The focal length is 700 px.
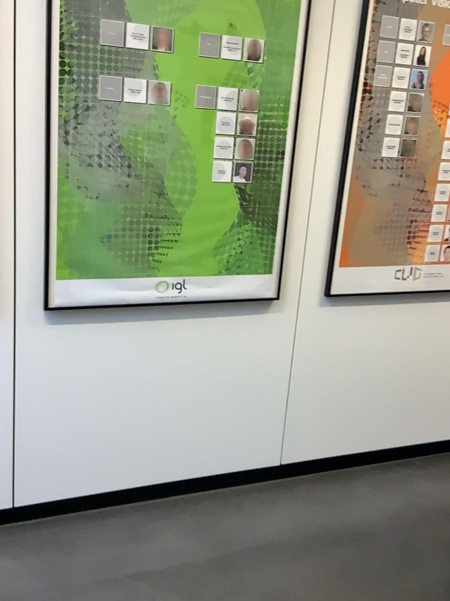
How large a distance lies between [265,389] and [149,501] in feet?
2.12

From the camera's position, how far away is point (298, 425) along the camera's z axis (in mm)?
3066

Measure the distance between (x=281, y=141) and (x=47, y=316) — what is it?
106 centimetres

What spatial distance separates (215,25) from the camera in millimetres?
2375

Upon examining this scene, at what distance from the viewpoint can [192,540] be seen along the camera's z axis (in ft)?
8.63

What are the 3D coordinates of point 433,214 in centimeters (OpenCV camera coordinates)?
(89, -37, 300)

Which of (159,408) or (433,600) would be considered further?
(159,408)

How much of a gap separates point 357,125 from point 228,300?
0.85 metres

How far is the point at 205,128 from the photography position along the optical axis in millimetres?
2475

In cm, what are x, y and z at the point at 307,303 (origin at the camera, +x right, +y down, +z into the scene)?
(34, 1, 289)

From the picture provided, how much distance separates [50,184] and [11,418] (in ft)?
2.78

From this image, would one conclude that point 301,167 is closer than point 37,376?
No

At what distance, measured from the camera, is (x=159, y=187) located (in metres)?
2.47

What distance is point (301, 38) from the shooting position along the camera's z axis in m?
2.52

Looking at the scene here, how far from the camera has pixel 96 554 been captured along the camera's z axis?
2507mm

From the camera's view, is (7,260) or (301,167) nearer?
(7,260)

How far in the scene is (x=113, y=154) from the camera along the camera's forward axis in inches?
93.3

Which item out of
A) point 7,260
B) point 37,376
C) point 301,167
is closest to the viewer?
point 7,260

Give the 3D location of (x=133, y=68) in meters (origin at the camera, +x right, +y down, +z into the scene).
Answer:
(-0.30, -0.76, 2.31)

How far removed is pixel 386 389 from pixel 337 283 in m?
0.63

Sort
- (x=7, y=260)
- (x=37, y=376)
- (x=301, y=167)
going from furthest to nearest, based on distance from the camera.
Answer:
(x=301, y=167) → (x=37, y=376) → (x=7, y=260)

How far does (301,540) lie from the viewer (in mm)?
2696

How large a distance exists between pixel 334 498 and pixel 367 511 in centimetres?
15
